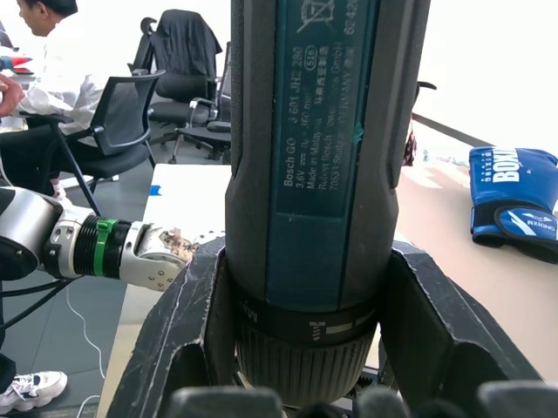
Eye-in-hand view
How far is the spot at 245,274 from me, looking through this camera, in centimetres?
The camera is 7.1 cm from the spot at 245,274.
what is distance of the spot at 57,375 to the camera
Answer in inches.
About 38.7 in from the camera.
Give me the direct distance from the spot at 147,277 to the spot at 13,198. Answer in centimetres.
That's roughly 12.9 cm.
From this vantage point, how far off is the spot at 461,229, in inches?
Its depth is about 23.0 in.
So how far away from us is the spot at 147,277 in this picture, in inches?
I'd estimate 12.2 in.
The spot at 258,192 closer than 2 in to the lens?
no
